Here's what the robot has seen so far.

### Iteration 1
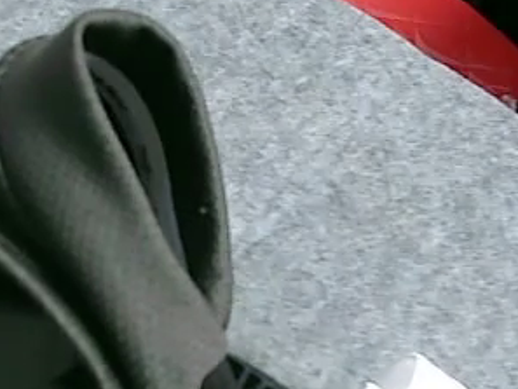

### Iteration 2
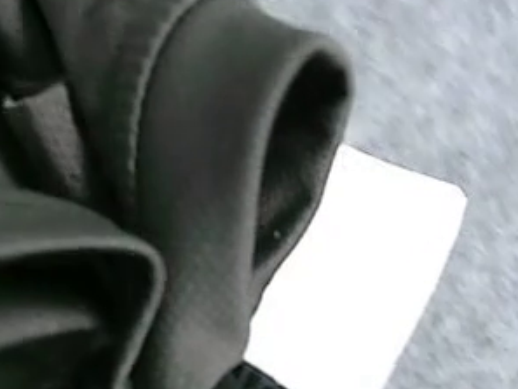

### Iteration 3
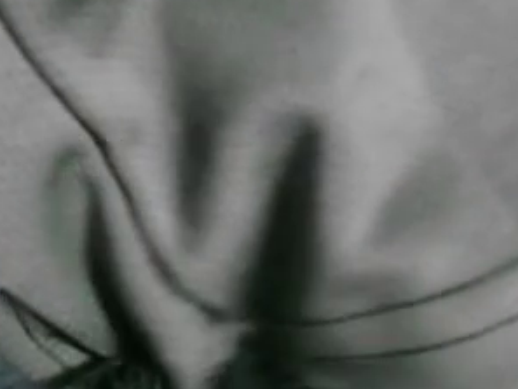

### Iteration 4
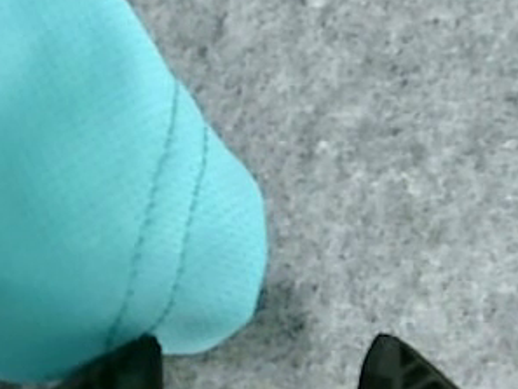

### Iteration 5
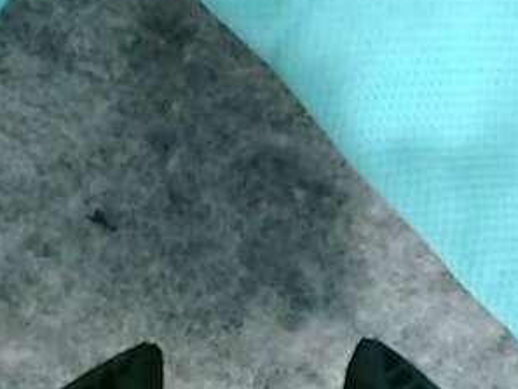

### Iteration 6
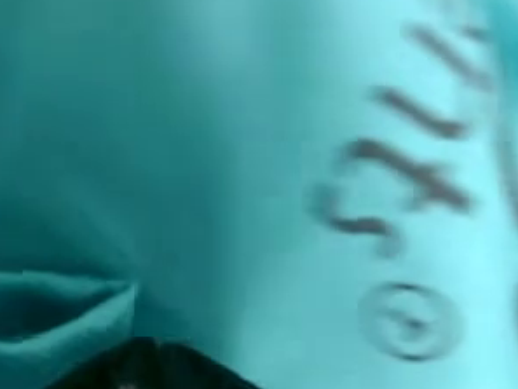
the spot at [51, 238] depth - 0.146 m
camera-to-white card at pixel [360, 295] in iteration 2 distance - 0.219 m
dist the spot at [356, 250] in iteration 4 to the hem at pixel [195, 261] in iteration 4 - 0.034 m
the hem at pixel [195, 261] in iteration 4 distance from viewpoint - 0.124 m
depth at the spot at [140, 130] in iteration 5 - 0.139 m
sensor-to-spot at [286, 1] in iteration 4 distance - 0.145 m
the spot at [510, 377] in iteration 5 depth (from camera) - 0.144 m
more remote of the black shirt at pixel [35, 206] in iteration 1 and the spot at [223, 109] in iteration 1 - The spot at [223, 109] in iteration 1
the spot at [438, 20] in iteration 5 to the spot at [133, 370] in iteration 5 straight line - 0.076 m
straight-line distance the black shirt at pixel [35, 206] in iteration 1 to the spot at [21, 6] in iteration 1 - 0.221 m
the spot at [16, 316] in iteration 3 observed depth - 0.114 m
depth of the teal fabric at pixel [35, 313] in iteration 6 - 0.139 m
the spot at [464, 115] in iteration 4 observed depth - 0.146 m
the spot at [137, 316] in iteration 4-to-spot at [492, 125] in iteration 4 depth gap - 0.025 m
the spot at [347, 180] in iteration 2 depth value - 0.223 m
